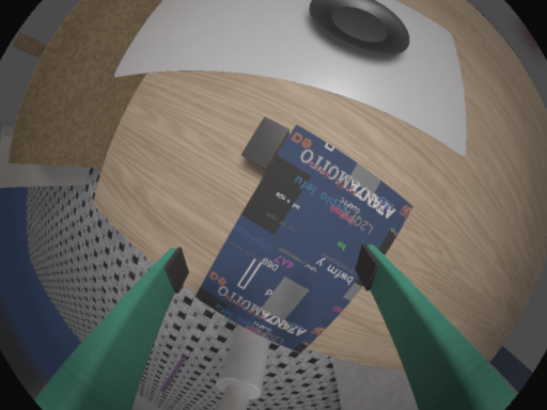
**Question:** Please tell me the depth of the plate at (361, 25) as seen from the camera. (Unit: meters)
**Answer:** About 0.190 m.

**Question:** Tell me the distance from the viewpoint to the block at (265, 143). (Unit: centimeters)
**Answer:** The depth is 20.5 cm.

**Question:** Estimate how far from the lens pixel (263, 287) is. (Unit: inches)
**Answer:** Close to 8.1 in.

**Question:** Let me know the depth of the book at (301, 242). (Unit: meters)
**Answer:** Close to 0.199 m.

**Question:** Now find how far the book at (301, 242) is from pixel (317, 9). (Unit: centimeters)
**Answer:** approx 35.4 cm

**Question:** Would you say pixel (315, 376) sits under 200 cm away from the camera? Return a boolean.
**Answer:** true

